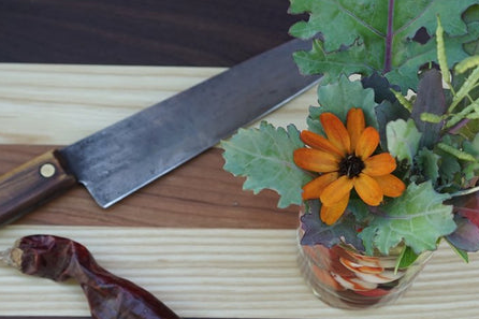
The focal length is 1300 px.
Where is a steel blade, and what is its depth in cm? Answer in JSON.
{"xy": [184, 124], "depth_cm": 73.0}
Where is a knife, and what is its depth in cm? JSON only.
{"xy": [90, 165], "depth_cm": 72.6}
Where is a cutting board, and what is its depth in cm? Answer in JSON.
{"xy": [205, 252], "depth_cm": 72.2}
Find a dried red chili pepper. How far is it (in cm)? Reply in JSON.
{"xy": [144, 317], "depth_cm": 68.8}
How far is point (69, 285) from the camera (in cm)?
71.3
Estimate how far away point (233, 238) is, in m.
0.724
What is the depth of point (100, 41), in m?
0.765
